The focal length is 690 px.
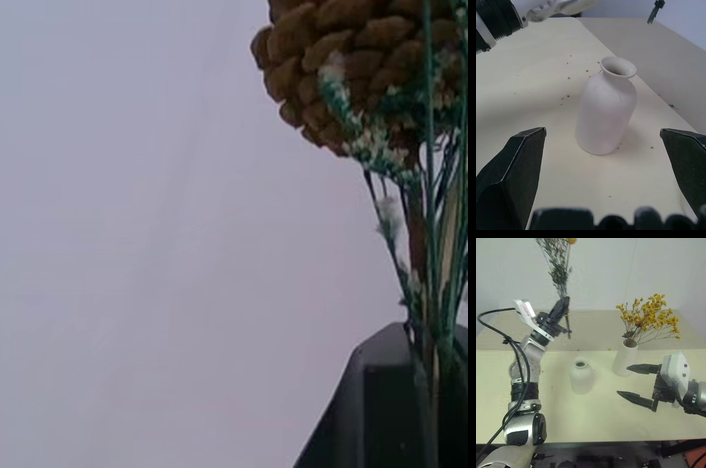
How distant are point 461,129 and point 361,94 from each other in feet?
0.051

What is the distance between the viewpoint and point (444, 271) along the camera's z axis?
0.087 meters

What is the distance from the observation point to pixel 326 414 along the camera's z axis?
0.240ft

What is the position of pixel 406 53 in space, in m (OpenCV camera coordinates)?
(0.024, -0.025, 0.095)

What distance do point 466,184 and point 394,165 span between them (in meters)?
0.011

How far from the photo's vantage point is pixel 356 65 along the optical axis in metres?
0.098

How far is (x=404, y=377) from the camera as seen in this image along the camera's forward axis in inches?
2.85

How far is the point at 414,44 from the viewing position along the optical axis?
9.4 centimetres

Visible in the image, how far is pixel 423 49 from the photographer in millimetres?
93

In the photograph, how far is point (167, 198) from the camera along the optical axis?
2.201ft

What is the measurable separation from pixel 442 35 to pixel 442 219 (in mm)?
26

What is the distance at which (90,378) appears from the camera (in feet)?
2.126

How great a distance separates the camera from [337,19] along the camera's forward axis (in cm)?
9.8

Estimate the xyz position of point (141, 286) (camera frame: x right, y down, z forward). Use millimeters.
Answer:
(-86, 51, 672)

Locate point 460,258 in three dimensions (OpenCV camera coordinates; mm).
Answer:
(30, 3, 88)
